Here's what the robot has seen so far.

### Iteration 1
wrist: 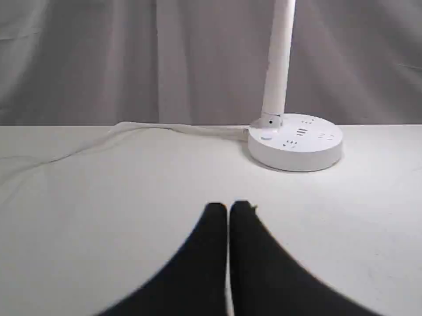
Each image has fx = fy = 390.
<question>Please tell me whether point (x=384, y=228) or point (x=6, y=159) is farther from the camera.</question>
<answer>Point (x=6, y=159)</answer>
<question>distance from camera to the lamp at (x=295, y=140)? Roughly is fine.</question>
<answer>58cm</answer>
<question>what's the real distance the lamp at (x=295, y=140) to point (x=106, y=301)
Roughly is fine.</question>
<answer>34cm</answer>
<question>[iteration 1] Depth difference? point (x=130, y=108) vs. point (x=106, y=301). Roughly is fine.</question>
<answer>113cm</answer>
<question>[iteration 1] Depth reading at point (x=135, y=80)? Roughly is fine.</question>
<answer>146cm</answer>

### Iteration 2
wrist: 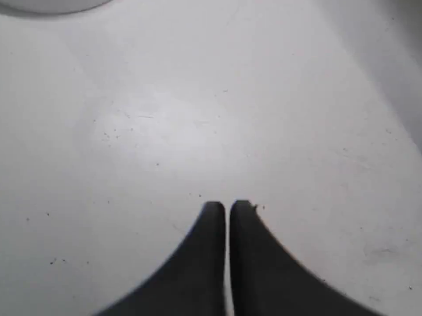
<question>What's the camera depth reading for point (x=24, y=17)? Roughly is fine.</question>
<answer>30cm</answer>
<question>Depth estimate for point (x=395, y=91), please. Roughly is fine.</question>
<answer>29cm</answer>
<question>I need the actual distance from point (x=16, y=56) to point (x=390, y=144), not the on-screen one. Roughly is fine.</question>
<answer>27cm</answer>
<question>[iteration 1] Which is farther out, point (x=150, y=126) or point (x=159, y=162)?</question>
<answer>Point (x=150, y=126)</answer>
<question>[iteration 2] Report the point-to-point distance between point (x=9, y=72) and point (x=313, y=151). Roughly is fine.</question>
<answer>22cm</answer>

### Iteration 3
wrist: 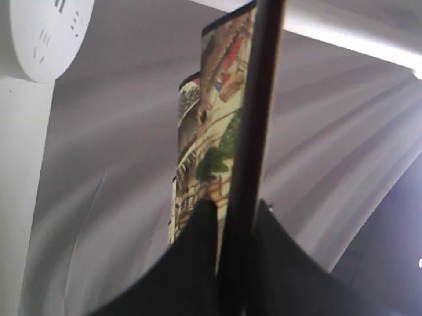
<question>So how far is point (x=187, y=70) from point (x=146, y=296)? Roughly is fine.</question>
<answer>114cm</answer>
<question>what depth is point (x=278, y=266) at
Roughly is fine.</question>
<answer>8cm</answer>
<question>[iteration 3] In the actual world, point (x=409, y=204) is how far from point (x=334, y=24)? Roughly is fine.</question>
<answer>312cm</answer>
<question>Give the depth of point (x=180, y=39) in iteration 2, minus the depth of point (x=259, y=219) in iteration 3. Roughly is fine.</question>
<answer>20cm</answer>
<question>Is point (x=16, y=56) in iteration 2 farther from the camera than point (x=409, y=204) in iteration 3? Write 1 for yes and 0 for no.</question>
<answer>0</answer>
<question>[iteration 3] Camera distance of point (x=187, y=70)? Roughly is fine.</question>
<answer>117cm</answer>
